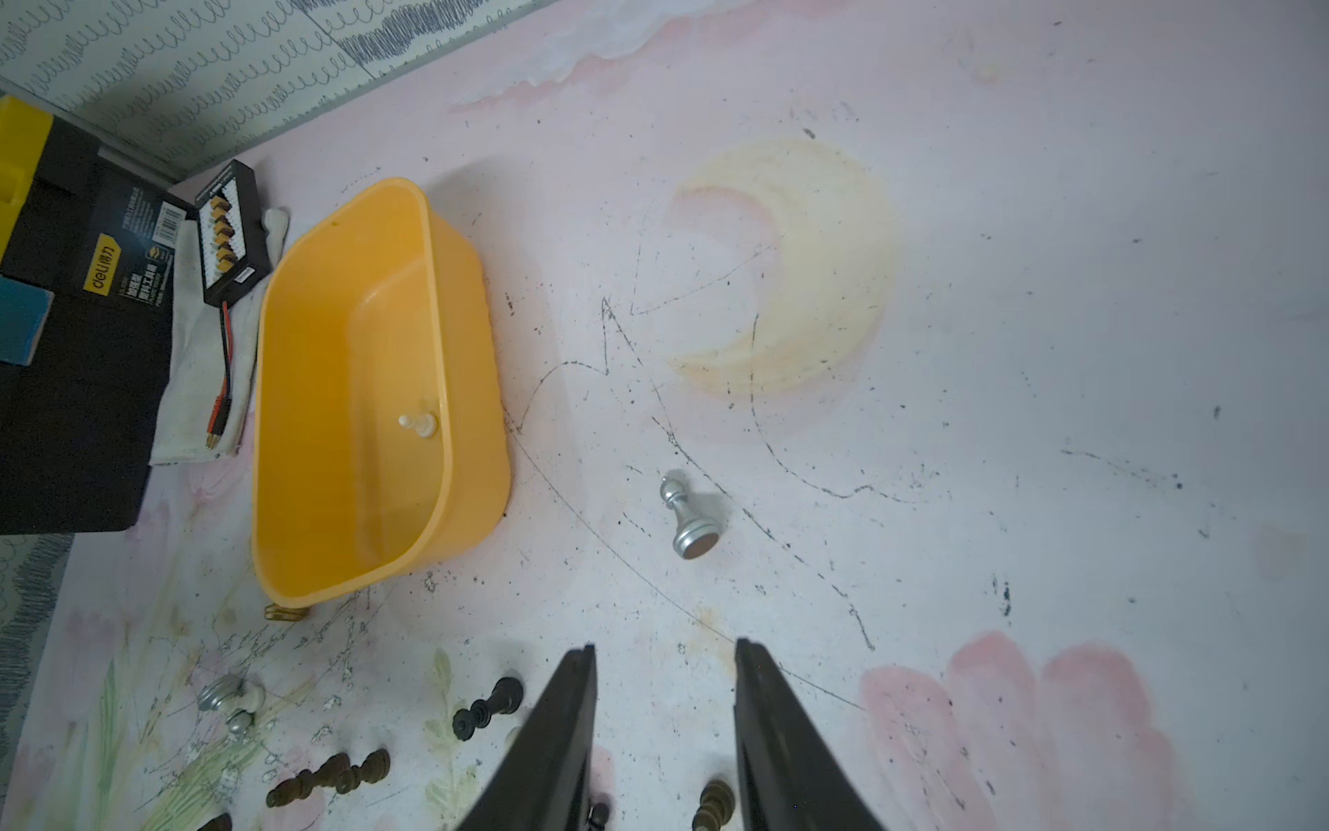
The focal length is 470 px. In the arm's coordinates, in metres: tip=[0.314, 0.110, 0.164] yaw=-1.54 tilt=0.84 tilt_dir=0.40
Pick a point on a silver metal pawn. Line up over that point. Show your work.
Silver metal pawn: at (698, 529)
Going straight down, the gripper lands at: (773, 608)
Gap right in the picture ≈ -0.030 m
Gap up in the picture ≈ 0.035 m
Picture right, in the arm's axes = (cos(yaw), sin(yaw)) = (cos(-1.54), sin(-1.54)) = (0.031, -1.000)
Picture up, in the arm's axes = (-sin(yaw), cos(yaw)) = (1.000, 0.031)
Move = gap right × picture right + gap up × picture up = -0.030 × (0.031, -1.000) + 0.035 × (1.000, 0.031) = (0.034, 0.031) m
Goal = tip + move = (0.314, 0.110) + (0.034, 0.031) = (0.348, 0.141) m
Length of the move = √(0.034² + 0.031²) = 0.046 m
Lined up before moving (within 0.02 m)? 0.046 ≥ 0.02, so no
